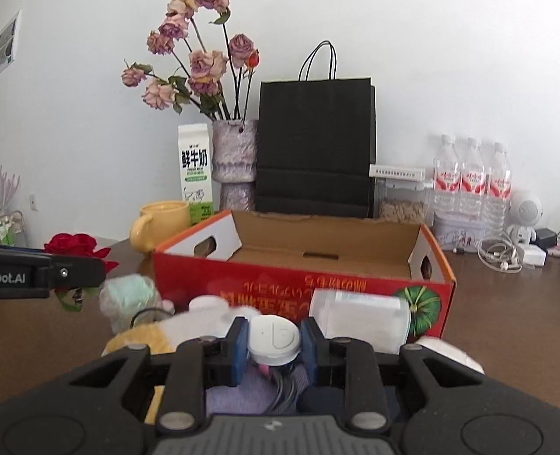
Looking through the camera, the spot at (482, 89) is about 59.3 centimetres away.
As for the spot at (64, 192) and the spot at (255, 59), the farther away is the spot at (64, 192).
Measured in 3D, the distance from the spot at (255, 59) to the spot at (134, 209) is 72.4 centimetres.
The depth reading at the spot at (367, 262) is 51.8 centimetres.
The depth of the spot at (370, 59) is 67.5 centimetres.
